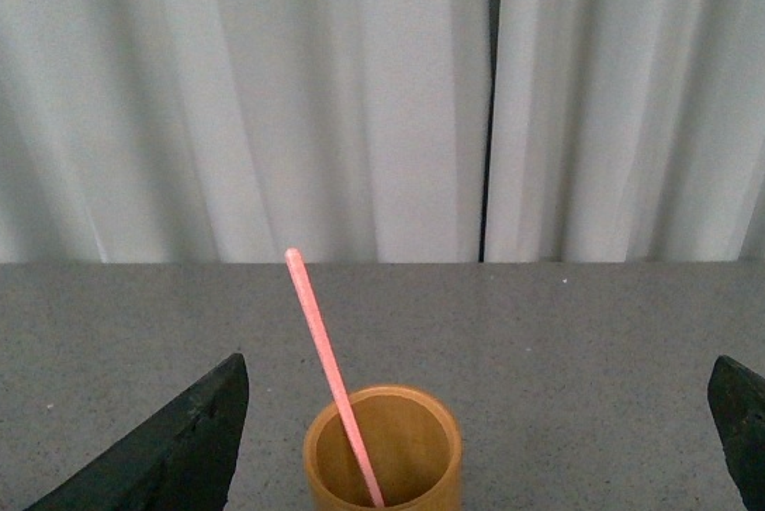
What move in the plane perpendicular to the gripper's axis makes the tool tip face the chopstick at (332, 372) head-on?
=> 5.6 cm to the left and 14.1 cm down to line up with the chopstick at (332, 372).
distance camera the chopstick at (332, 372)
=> Around 30.2 cm.
